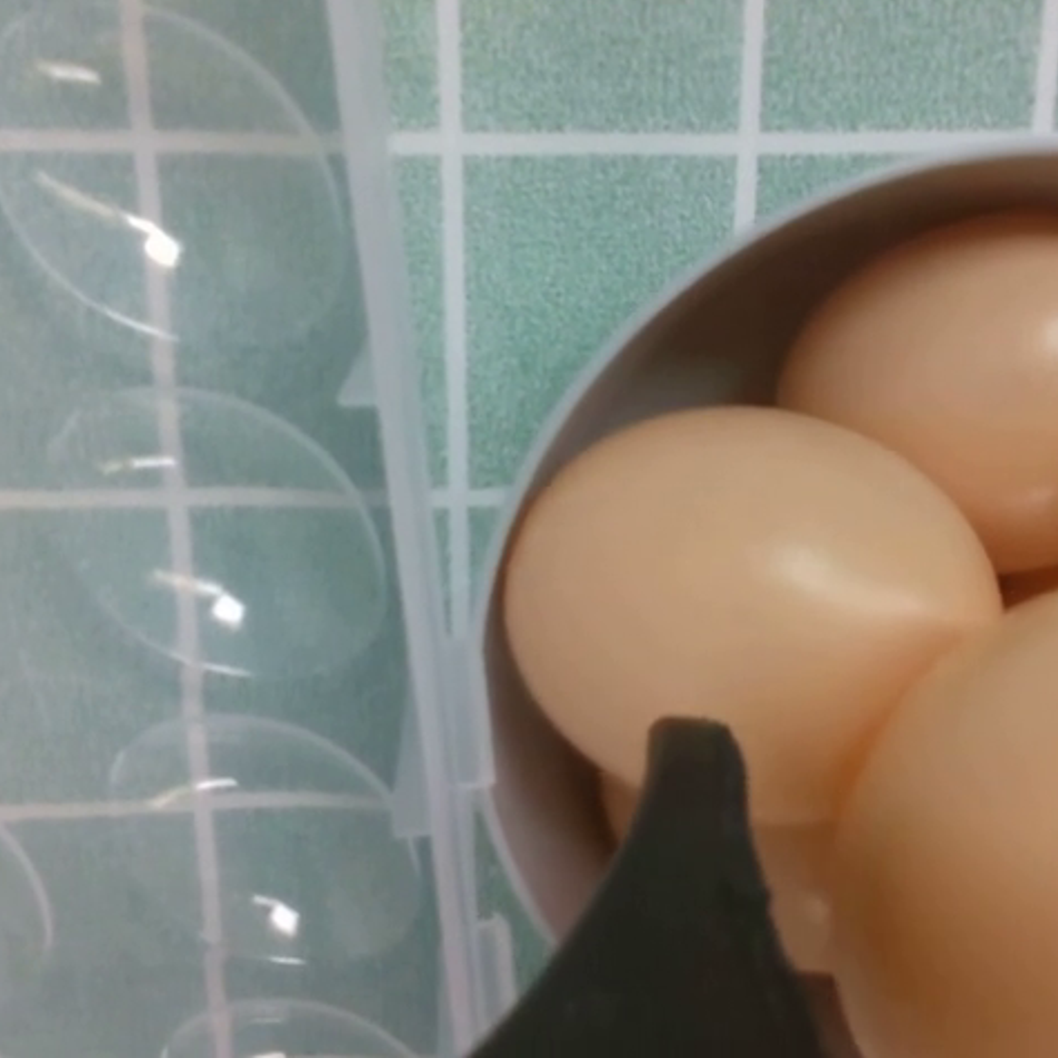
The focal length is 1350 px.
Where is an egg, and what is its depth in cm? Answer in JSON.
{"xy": [748, 568], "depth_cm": 13.3}
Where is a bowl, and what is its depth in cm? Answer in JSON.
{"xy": [713, 342], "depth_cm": 17.5}
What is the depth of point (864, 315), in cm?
15.5
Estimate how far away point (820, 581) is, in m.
0.132
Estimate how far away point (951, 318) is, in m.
0.150
